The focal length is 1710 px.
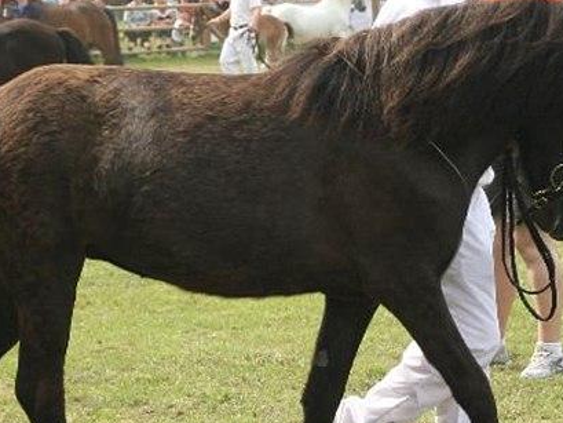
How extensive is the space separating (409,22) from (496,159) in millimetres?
561

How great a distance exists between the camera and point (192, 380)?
8.65m

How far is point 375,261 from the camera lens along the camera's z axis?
5585 millimetres

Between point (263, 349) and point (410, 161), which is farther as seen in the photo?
point (263, 349)

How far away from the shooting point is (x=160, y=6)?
37.2 metres

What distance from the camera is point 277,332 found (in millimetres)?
9890

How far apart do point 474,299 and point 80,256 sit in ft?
4.56

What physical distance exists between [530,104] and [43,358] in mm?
1864

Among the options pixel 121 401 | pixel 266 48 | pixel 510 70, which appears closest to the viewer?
pixel 510 70

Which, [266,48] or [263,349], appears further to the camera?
[266,48]

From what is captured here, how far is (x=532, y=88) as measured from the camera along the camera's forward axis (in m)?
5.63

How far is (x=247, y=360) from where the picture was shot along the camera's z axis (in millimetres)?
9105

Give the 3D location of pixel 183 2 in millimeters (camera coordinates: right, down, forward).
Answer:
(-2205, -4720, 38513)

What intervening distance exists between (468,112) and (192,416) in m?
2.77

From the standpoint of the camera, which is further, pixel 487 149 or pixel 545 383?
pixel 545 383

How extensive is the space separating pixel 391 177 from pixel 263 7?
21.9 metres

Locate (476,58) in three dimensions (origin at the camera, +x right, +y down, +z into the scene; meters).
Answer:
(0.64, -0.50, 5.60)

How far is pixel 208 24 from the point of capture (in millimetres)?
31944

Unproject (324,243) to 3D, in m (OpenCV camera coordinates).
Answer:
(0.14, 0.11, 5.66)

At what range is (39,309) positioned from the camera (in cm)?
580

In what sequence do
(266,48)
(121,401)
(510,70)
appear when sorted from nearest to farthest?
(510,70)
(121,401)
(266,48)

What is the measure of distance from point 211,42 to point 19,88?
31.9m

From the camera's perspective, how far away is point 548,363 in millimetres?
8479
